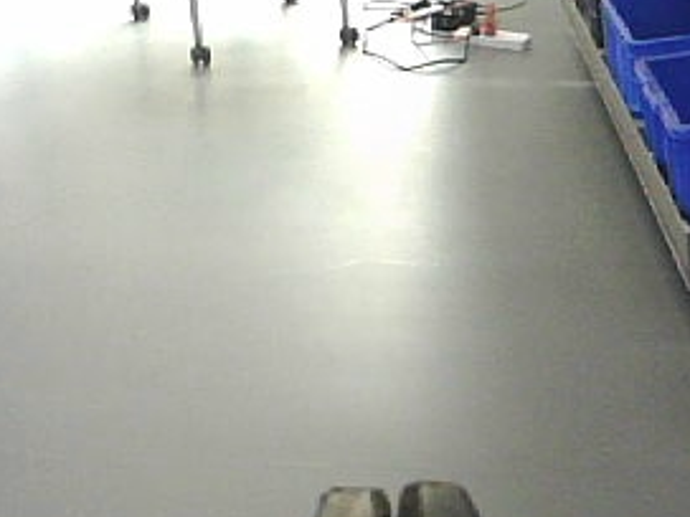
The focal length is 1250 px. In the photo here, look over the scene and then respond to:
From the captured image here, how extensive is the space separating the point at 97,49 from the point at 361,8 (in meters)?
0.86

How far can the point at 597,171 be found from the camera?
106.18 inches

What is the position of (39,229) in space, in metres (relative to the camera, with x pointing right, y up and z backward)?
(-0.604, 0.057, -2.509)

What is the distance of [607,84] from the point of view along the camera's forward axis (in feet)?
8.66

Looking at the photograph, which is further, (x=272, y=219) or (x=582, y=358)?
(x=272, y=219)

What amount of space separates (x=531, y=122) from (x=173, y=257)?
1.03 meters

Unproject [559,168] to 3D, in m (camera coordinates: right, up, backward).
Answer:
(0.468, 0.196, -2.720)

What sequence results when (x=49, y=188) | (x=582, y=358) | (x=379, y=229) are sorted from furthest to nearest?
(x=49, y=188) → (x=379, y=229) → (x=582, y=358)

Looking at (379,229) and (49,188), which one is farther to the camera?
(49,188)

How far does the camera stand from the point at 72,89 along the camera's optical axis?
328.9 centimetres

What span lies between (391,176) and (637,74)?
2.311 ft

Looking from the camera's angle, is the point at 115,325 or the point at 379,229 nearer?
the point at 115,325

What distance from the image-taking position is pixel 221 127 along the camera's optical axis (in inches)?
118.57

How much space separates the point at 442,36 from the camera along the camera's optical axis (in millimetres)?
3655

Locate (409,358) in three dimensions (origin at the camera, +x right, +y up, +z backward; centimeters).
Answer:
(10.4, -16.1, -200.5)

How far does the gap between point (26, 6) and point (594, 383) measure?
2.74 m

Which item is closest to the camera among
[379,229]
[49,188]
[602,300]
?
[602,300]

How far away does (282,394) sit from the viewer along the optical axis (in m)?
1.92

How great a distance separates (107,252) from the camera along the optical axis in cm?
240.5

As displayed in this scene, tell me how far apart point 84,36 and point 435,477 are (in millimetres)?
2411

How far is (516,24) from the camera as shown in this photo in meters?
3.75

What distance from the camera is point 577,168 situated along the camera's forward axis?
2.72 m

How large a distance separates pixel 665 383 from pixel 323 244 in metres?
0.76
